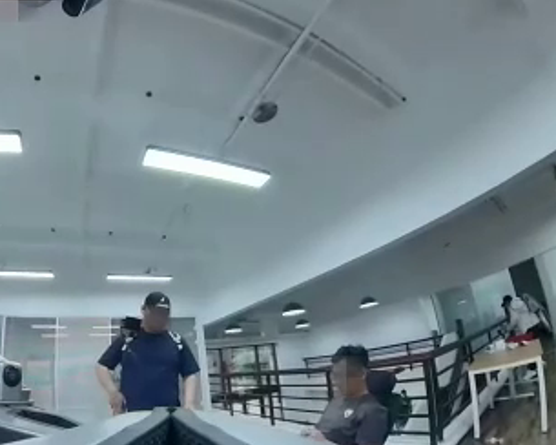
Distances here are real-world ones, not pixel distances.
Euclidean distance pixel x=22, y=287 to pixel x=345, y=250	5.47 meters.
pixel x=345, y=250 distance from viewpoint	3.35 meters.
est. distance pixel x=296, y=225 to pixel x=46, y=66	3.46 meters.
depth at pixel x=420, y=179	2.78 meters.
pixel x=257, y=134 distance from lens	3.21 meters.
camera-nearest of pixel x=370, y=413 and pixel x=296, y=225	Pixel x=370, y=413.
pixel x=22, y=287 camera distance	3.56 meters.
